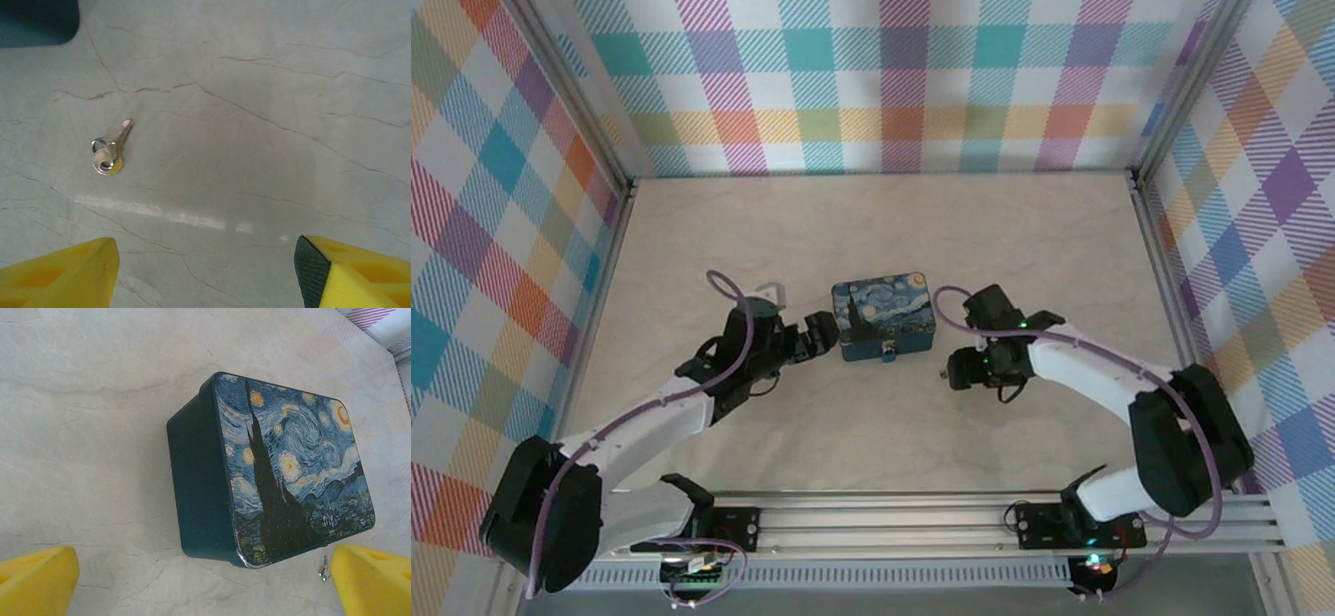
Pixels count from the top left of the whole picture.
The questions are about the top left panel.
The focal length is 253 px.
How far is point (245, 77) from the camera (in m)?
0.109
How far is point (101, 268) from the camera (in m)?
0.081
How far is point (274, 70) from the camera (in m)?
0.107
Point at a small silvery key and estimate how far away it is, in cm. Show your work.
Location: (110, 151)
Endpoints: (93, 141), (123, 148)
Apparent size = √((123 − 93)² + (148 − 141)²) = 31 px
True size ≈ 1.6 cm
Depth = focal length × true size ÷ apparent size = 253 × 1.6 ÷ 31 = 13.1 cm
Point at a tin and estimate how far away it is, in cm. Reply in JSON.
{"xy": [31, 23], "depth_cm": 9.3}
